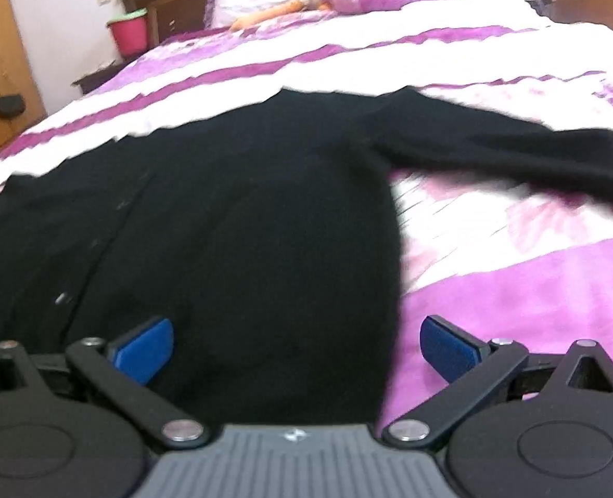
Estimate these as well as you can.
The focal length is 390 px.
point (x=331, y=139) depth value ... 313 mm
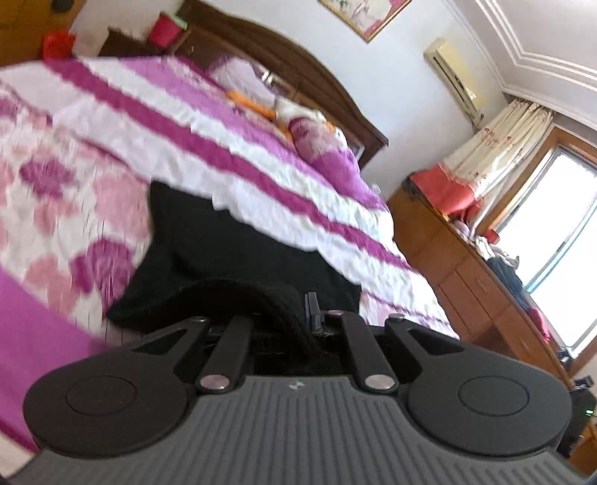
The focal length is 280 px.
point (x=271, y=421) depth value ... 47 mm
